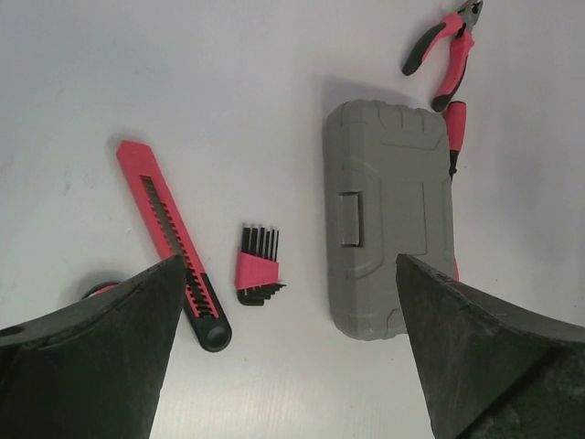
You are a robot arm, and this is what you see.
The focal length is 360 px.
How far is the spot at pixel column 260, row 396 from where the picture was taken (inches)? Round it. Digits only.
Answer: 11
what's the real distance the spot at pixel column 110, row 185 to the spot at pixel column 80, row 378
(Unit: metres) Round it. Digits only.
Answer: 0.19
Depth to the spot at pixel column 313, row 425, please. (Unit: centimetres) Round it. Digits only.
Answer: 31
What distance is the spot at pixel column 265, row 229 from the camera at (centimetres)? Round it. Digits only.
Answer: 29
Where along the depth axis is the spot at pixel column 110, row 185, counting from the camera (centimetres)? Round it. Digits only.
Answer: 24
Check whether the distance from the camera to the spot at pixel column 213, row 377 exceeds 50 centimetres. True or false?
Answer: false
